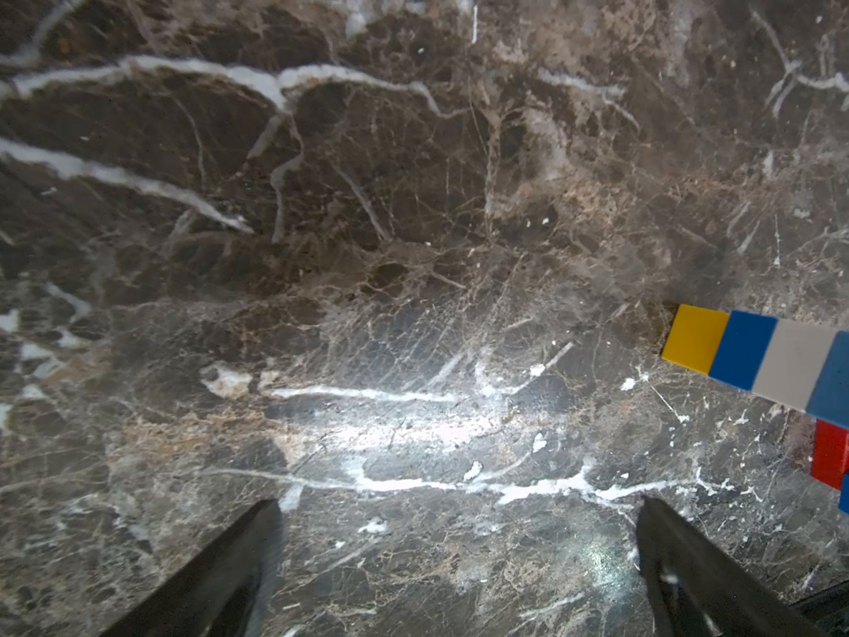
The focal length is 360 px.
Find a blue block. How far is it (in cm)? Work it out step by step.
Position in the image: (751, 328)
Edge pixels: (729, 383), (755, 314)
Apparent size = √((755 - 729)² + (383 - 314)²) = 74 px
Real size ≈ 3.1 cm
Distance from the camera = focal length · real size / apparent size = 360 · 3.1 / 74 = 15.1 cm
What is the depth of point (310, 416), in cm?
15.1
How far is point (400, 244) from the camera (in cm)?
14.9
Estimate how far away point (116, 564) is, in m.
0.138
